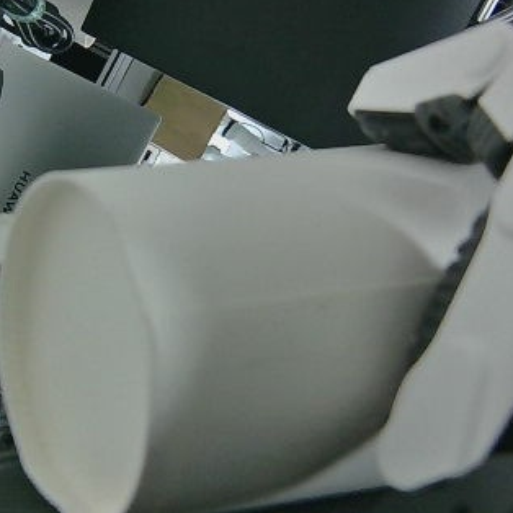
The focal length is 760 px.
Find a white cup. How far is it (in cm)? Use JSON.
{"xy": [206, 321], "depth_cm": 9.7}
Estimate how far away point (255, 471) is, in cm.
10.2
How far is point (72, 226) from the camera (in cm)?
11.2
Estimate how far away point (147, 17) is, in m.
0.699
